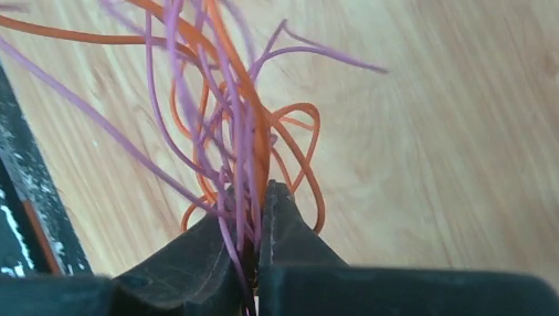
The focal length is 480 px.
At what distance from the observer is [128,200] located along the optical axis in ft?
0.87

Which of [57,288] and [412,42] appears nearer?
[57,288]

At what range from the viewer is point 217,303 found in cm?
7.5

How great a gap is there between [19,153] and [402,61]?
241 mm

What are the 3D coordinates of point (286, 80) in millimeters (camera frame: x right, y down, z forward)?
(3, -38, 228)

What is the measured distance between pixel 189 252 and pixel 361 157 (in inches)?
5.72

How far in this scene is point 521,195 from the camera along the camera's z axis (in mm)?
205

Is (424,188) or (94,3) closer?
(424,188)

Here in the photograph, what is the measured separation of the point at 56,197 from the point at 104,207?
0.05m

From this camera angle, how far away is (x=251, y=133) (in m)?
0.12

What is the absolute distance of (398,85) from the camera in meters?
0.21

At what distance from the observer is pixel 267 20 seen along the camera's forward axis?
227mm

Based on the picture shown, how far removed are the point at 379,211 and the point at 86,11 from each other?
0.621ft

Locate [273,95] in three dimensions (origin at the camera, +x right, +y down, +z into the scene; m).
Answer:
(-0.003, -0.031, 0.231)

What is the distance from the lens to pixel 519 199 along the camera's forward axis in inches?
8.07

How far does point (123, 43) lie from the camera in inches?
9.94

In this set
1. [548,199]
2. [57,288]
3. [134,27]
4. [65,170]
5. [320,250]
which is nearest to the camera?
[57,288]

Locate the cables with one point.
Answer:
(241, 153)
